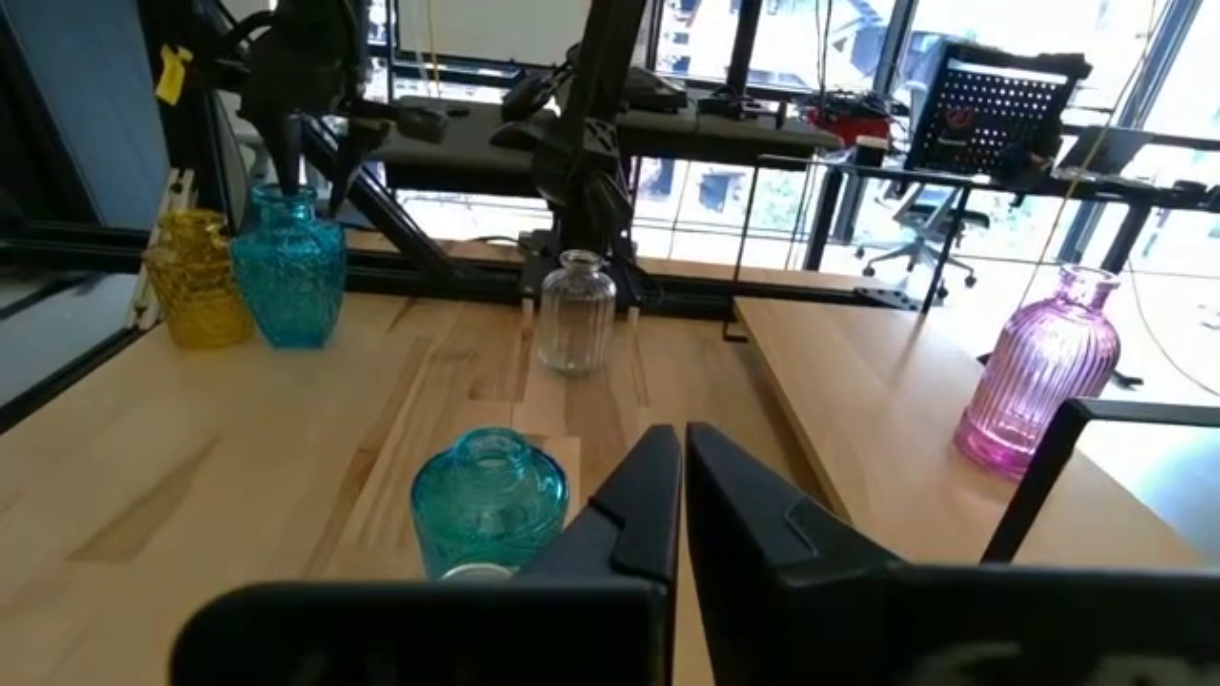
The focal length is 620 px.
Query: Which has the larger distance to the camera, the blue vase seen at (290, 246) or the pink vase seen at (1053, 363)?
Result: blue vase
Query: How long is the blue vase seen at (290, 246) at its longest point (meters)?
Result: 0.123
